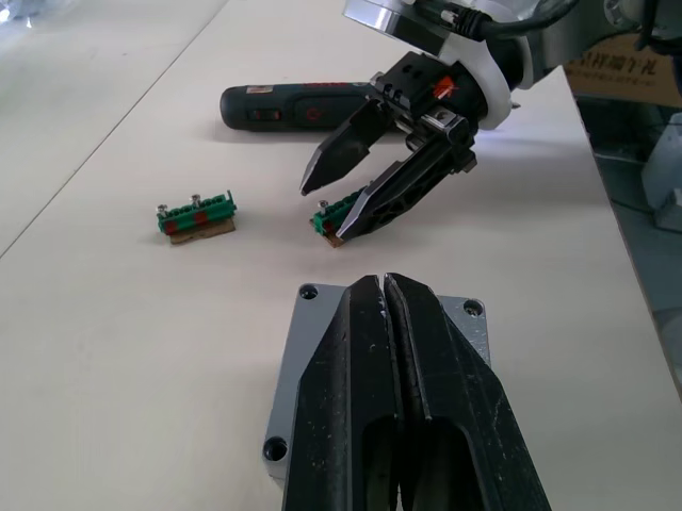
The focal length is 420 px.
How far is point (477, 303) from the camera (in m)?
0.162
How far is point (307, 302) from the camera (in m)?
0.178
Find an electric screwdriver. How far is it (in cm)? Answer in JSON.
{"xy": [297, 103], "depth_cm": 31.4}
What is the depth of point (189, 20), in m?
0.494
